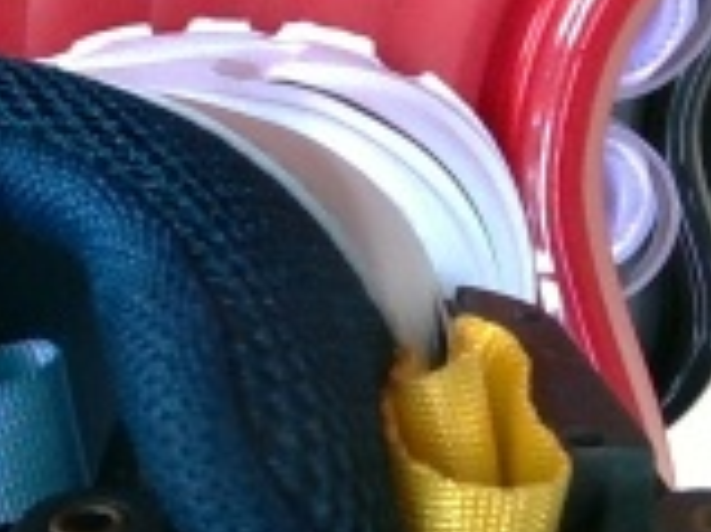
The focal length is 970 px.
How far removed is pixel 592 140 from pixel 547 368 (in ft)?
0.24

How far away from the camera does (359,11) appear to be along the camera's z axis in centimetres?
15.8

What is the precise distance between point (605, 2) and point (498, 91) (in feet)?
0.07

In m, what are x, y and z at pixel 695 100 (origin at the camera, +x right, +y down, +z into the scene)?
(0.113, -0.055, 0.339)

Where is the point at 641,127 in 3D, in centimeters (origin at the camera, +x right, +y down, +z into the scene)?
(9.6, -4.6, 34.0)

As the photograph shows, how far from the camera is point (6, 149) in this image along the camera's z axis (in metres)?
0.08

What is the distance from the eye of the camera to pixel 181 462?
0.07m

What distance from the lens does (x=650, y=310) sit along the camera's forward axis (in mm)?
359

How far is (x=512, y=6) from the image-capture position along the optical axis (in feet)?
0.51

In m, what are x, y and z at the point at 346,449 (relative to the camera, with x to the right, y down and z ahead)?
(-0.001, 0.015, 0.077)

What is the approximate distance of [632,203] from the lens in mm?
334

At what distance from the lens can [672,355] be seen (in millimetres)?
357

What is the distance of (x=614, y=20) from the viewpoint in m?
0.15

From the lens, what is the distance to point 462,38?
0.508 ft
